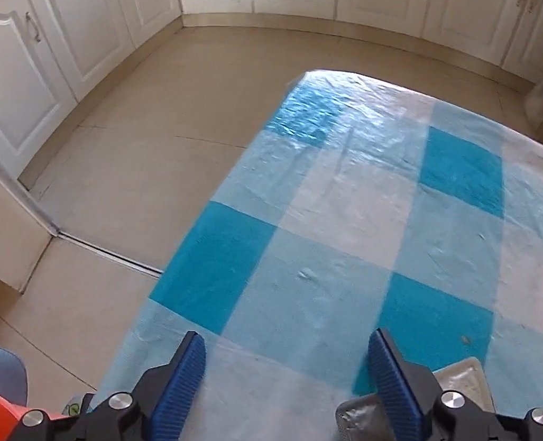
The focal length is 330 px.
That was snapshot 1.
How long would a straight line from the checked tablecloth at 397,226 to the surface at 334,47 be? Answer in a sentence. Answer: My estimate is 1.428 metres.
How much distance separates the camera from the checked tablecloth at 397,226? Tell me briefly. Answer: Approximately 0.148 metres.
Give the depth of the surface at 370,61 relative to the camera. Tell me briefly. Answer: Somewhere near 1.235 metres.
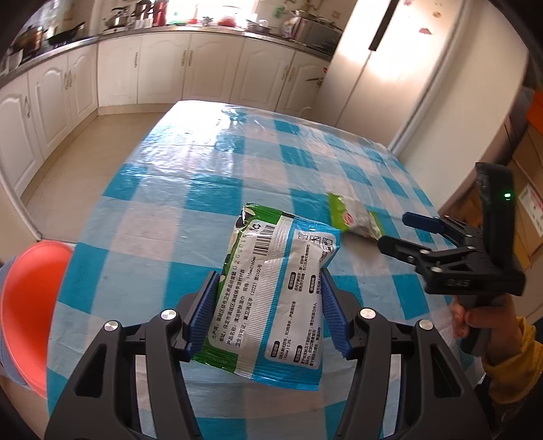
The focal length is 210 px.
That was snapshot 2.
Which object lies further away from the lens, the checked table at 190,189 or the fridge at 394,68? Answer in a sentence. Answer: The fridge is the more distant one.
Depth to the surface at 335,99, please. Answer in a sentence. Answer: It's 1.019 metres away.
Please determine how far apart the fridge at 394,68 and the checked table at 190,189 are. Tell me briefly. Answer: ~0.924 metres
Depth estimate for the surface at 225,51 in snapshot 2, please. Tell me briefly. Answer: Depth: 1.144 metres.
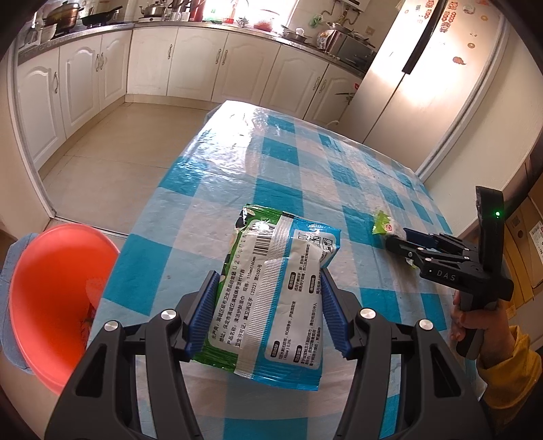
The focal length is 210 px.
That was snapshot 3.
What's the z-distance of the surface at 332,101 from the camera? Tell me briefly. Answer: Close to 1.492 metres.
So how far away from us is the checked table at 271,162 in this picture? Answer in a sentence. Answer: The depth is 0.265 metres.
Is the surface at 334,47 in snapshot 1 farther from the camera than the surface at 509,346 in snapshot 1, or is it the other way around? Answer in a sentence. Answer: The farther one is the surface at 334,47 in snapshot 1.
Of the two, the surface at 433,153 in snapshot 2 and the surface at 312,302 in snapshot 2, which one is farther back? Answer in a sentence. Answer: The surface at 433,153 in snapshot 2, it's more distant.
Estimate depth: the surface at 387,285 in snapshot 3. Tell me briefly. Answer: Estimated at 0.193 metres.
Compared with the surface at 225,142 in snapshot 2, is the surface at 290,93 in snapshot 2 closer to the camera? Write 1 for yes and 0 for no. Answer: 0
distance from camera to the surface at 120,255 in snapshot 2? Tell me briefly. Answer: 0.134 metres from the camera.
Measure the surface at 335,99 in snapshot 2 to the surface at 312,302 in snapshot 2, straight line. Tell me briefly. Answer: roughly 1.239 metres
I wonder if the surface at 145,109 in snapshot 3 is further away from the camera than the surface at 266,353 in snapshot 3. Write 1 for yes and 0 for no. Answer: 1
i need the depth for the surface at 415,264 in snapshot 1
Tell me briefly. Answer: Depth: 0.137 metres.
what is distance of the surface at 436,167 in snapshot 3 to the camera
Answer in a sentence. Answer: Its depth is about 0.456 metres.
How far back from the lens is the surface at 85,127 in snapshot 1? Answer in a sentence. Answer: It's about 1.143 metres away.
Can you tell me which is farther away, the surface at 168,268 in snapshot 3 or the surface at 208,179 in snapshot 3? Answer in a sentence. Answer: The surface at 208,179 in snapshot 3 is further away.
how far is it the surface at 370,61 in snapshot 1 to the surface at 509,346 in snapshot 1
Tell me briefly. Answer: roughly 1.383 metres
